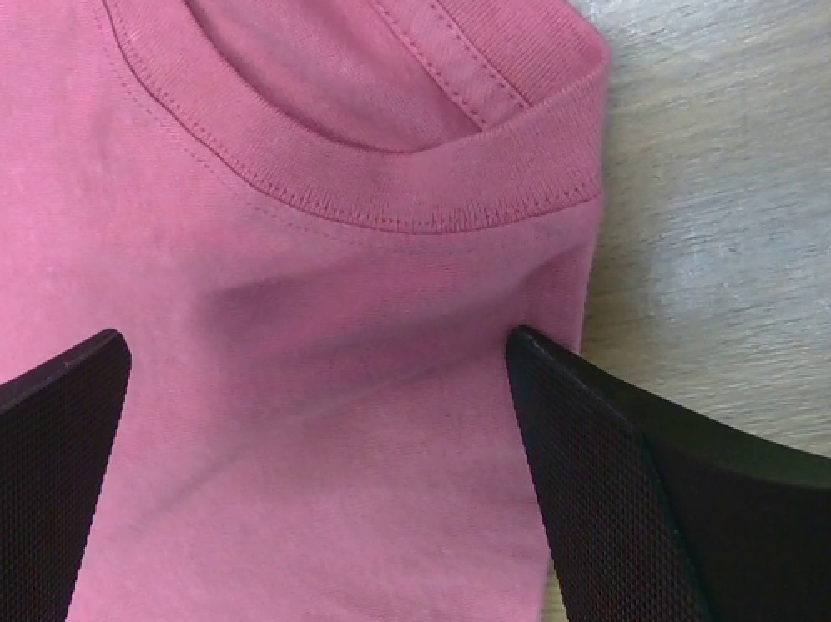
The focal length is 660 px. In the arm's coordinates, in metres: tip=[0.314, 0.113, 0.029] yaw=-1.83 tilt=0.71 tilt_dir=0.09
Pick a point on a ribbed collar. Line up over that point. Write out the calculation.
Ribbed collar: pixel (352, 164)
Spot straight below the gripper: (329, 328)
Gap right in the image ≈ 0.007 m
Gap up in the image ≈ 0.040 m
Image right, in the arm's axes = (cos(yaw), sin(yaw)) = (cos(-1.83), sin(-1.83)) = (-0.256, -0.967)
Image up, in the arm's axes = (-sin(yaw), cos(yaw)) = (0.967, -0.256)
Move = gap right * image right + gap up * image up = 0.007 * (-0.256, -0.967) + 0.040 * (0.967, -0.256) = (0.037, -0.017) m
Goal = tip + move = (0.314, 0.113) + (0.037, -0.017) = (0.351, 0.096) m
Distance to move = sqrt(0.037^2 + (-0.017)^2) = 0.041 m
Lined up before the move (within 0.02 m)? 0.041 >= 0.02, so no
